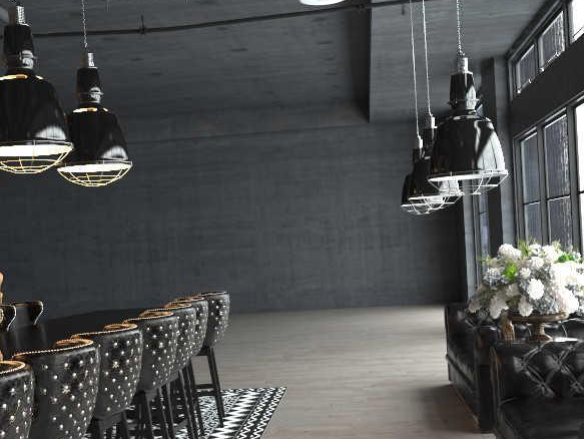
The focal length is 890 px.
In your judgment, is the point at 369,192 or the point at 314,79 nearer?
the point at 314,79

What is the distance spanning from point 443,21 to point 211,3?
270 cm

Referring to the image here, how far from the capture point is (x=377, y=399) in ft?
26.3

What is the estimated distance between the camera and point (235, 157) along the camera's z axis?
19.1m

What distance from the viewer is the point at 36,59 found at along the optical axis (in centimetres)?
576

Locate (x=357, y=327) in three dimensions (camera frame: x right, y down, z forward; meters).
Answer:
(1.07, 1.78, 14.66)

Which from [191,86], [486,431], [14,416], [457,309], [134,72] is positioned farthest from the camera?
[191,86]

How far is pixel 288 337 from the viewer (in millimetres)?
13715

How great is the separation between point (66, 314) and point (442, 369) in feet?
38.6

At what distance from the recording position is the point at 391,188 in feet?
61.7

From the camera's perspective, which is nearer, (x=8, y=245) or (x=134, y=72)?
(x=134, y=72)

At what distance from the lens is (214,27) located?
11780 millimetres

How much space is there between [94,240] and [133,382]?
15321 mm

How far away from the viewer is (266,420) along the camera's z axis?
24.0ft

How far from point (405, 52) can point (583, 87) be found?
3.75 metres

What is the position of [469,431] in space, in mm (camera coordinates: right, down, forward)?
(1308, 1564, 6529)

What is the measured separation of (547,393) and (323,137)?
14030 millimetres

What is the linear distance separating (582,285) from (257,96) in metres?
12.5

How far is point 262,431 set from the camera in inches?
271

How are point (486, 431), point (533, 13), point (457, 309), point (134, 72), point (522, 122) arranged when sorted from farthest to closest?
1. point (134, 72)
2. point (522, 122)
3. point (533, 13)
4. point (457, 309)
5. point (486, 431)

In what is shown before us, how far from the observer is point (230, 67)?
14.5 m

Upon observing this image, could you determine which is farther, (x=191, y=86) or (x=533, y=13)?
(x=191, y=86)

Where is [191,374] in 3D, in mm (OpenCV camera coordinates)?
(-772, 1192, 6763)
